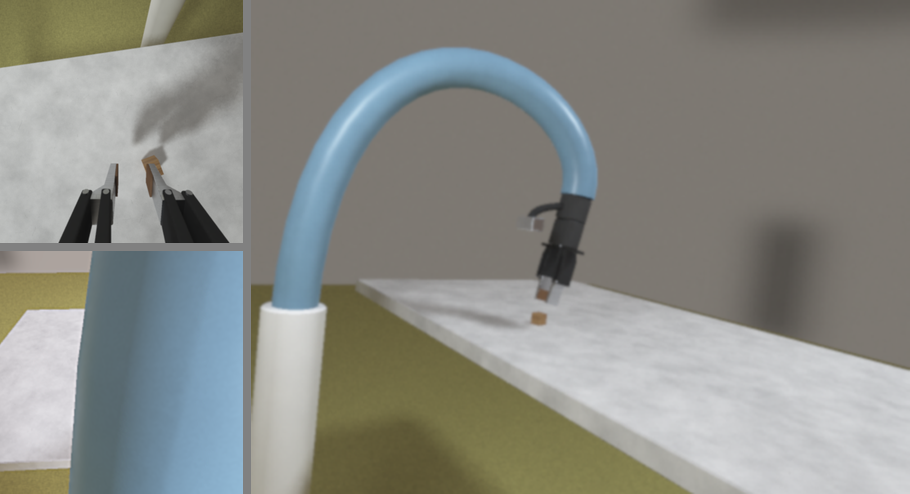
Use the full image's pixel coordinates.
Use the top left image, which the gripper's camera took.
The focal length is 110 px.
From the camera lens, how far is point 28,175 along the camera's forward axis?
7.09 inches

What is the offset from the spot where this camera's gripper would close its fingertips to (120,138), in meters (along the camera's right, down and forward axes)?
(-0.014, -0.031, 0.050)

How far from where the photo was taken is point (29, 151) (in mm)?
180

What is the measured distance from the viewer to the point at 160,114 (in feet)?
0.58

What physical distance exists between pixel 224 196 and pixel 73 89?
0.935 ft

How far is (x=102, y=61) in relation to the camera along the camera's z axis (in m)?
0.18

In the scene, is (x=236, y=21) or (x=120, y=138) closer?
(x=120, y=138)

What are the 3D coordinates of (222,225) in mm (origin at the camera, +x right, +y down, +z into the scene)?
(154, 160, 174)

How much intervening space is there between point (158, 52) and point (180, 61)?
0.04 m

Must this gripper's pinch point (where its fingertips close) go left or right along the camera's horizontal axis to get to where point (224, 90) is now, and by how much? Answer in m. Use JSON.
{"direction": "right", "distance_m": 0.147}

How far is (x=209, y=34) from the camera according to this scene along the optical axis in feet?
2.99

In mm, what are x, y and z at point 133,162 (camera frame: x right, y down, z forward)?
(18, 63, 177)

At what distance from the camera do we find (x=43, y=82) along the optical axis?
0.592 ft

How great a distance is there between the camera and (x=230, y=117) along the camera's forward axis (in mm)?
175

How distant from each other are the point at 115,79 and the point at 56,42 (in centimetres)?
108.9

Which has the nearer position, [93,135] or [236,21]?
[93,135]

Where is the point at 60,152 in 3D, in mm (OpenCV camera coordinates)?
(-97, 50, 179)

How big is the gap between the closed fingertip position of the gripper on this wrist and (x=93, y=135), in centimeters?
8.4

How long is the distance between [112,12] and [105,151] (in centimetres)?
119.5

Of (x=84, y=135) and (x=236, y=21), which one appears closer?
(x=84, y=135)

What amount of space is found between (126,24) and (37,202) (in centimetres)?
119.2

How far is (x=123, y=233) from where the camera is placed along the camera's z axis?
17.7 centimetres

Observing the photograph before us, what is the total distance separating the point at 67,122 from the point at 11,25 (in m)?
1.37

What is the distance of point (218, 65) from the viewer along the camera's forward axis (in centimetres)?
17.6
